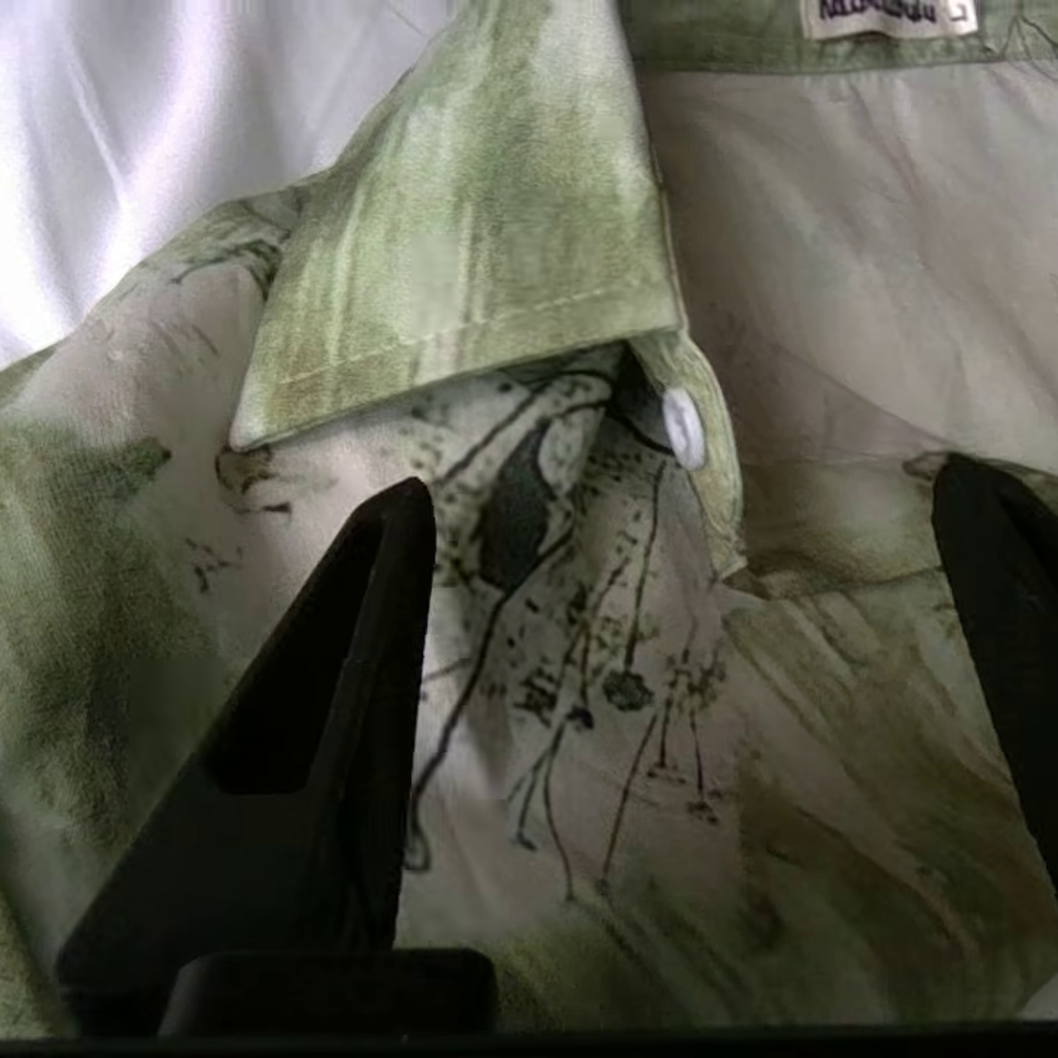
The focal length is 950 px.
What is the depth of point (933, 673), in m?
0.181
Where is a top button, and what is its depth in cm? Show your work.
Position in the image: (682, 428)
Endpoints: (674, 386), (693, 470)
Size in the image = √((693 − 674)² + (470 − 386)²) = 86 px
Physical size ≈ 1.3 cm
Depth = focal length × physical size ÷ size in the image = 950 × 1.3 ÷ 86 = 14.4 cm
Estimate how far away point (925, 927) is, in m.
0.150
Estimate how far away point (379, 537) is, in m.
0.115
